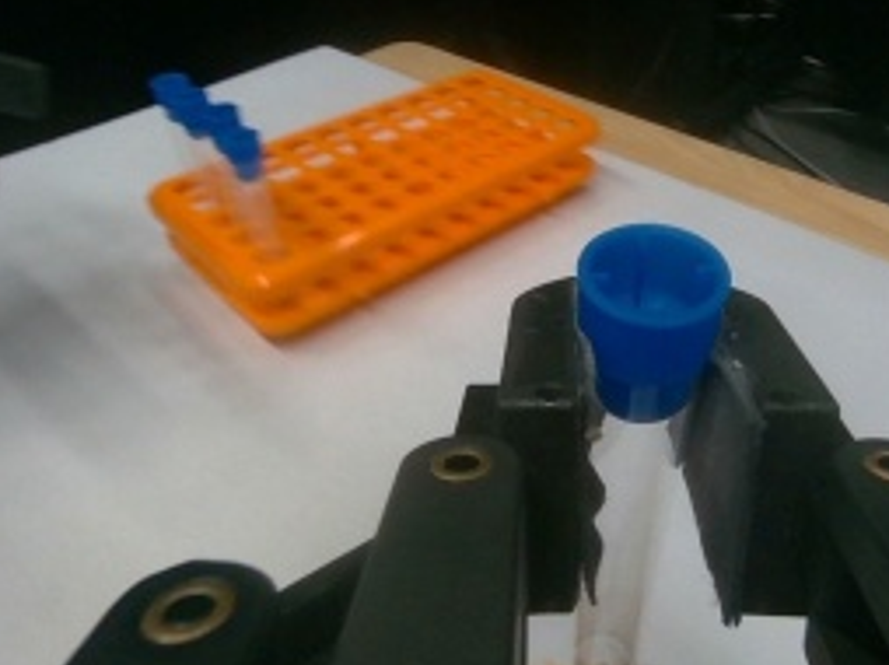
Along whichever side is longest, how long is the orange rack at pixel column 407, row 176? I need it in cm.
24.3 cm

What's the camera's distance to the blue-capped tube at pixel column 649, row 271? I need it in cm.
9.3 cm

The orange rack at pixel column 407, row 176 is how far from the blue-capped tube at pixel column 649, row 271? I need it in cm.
34.9 cm

